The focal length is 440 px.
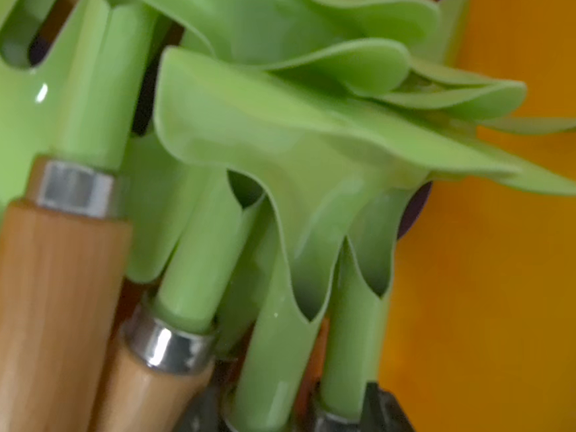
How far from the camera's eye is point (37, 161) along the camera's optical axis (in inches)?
3.24

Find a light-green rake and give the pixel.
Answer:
(294, 152)

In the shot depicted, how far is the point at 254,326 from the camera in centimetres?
10.6

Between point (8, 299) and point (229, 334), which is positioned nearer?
point (8, 299)

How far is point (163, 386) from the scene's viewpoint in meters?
0.090

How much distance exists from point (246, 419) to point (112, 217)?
0.047 meters

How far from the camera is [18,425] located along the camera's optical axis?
0.080 metres

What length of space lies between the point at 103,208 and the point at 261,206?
3.1 centimetres

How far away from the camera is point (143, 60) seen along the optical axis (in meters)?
0.086

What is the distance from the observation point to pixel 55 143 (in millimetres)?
83

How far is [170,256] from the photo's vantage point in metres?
0.100

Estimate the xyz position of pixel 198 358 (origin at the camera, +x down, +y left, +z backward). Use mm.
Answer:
(26, 18, -92)

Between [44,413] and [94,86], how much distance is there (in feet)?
0.177

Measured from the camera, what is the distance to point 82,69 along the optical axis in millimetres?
81

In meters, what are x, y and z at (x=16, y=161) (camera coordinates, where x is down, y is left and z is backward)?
(-0.011, 0.058, -0.096)
